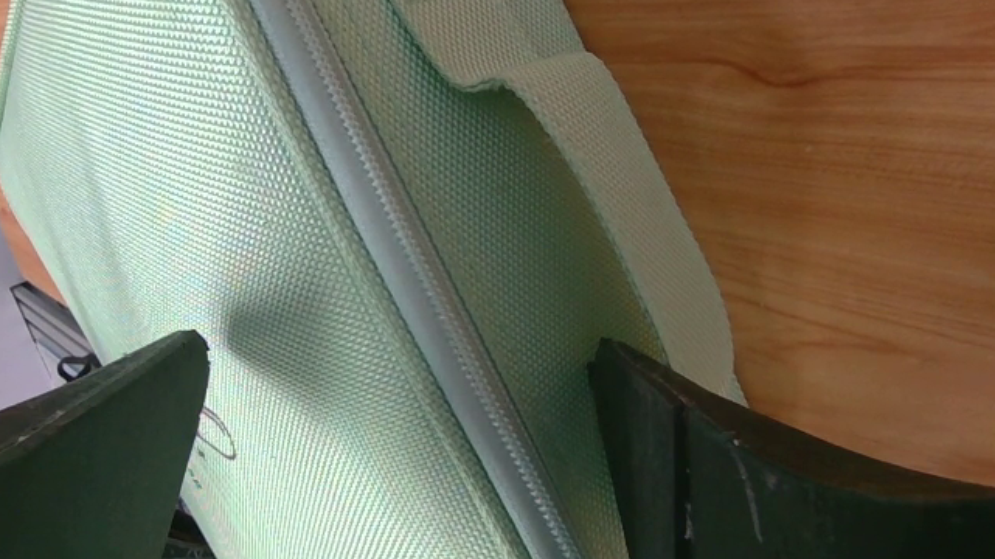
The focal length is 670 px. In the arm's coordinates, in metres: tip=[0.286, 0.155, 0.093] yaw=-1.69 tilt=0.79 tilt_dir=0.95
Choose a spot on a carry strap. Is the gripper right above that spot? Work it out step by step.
Carry strap: pixel (472, 36)
Going straight down, the gripper lands at: (396, 350)
Error right in the image ≈ 0.002 m
Error up in the image ≈ 0.065 m
Image right, in the arm's axes = (cos(yaw), sin(yaw)) = (cos(-1.69), sin(-1.69)) = (-0.119, -0.993)
Image up, in the arm's axes = (-sin(yaw), cos(yaw)) = (0.993, -0.119)
Move = error right × image right + error up × image up = 0.002 × (-0.119, -0.993) + 0.065 × (0.993, -0.119) = (0.064, -0.010) m
Target = tip + move = (0.286, 0.155) + (0.064, -0.010) = (0.350, 0.145) m
Distance to move = √(0.064² + (-0.010)²) = 0.065 m
Lined up (within 0.02 m)? 0.065 ≥ 0.02, so no
